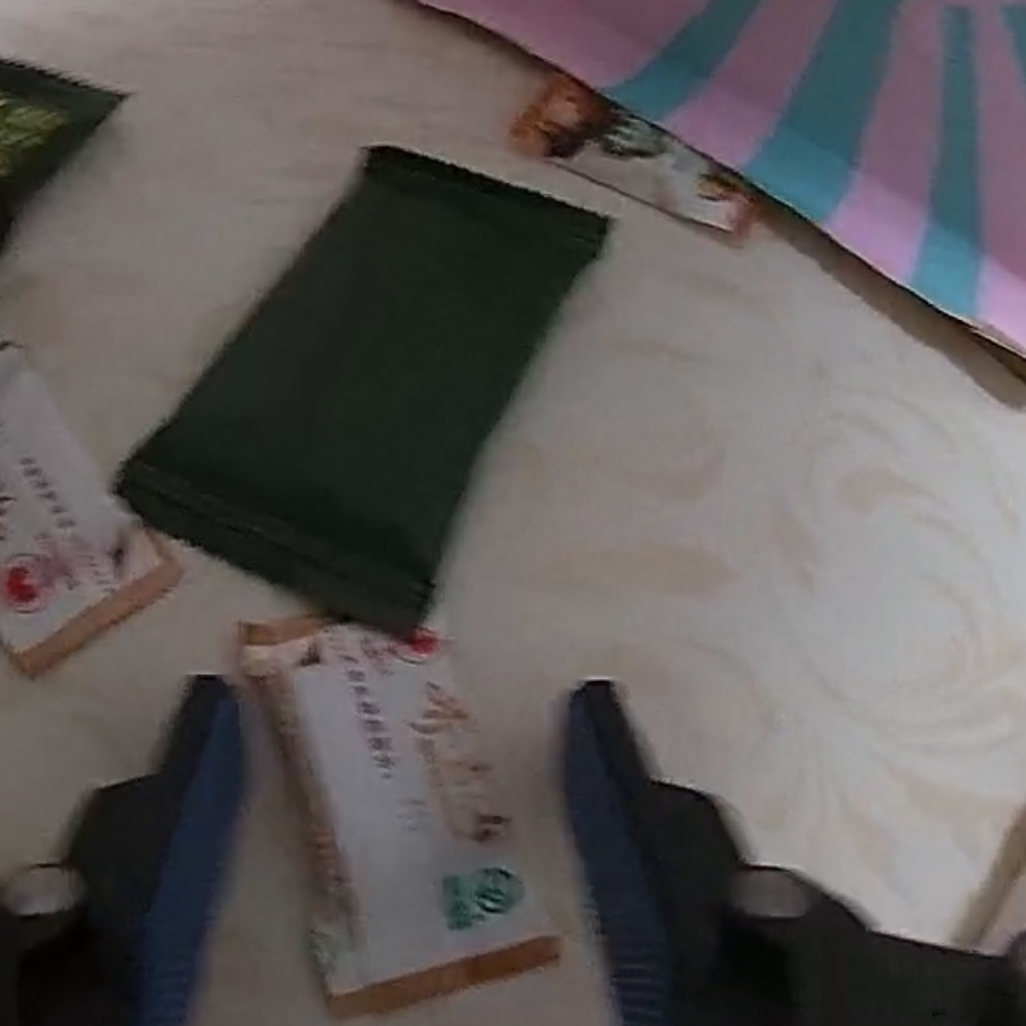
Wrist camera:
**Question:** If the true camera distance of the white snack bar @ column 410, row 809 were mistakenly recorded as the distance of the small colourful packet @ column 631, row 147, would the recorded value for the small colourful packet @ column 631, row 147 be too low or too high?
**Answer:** too low

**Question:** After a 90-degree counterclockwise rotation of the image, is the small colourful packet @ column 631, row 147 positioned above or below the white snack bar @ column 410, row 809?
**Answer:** above

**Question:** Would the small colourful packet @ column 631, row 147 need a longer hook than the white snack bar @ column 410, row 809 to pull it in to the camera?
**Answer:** yes

